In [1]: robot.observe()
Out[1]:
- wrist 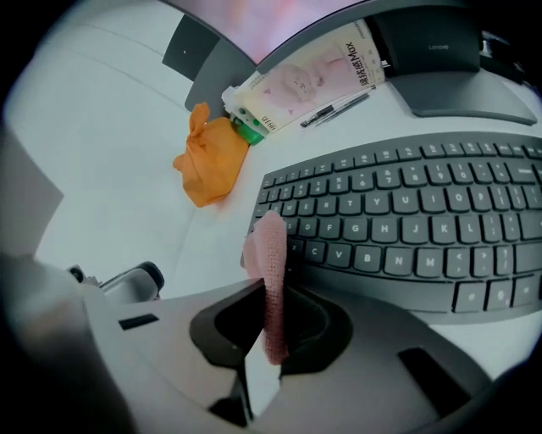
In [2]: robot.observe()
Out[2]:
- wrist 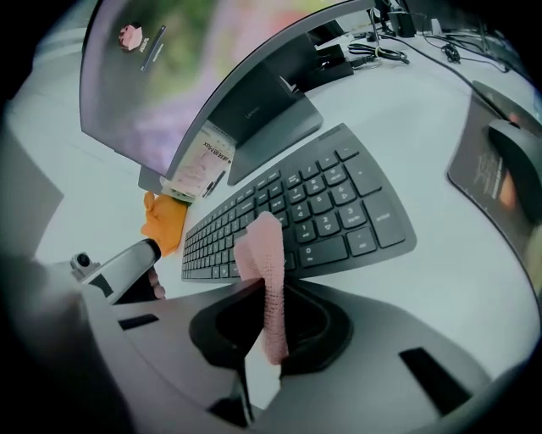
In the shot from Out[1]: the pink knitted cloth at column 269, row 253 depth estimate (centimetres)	9.7
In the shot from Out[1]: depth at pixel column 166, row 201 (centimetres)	46.7
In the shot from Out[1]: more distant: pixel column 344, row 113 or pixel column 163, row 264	pixel column 163, row 264
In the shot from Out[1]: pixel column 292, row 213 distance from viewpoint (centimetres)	12.1
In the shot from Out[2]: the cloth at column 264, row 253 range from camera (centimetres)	10.1
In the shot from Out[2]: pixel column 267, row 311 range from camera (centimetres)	8.8
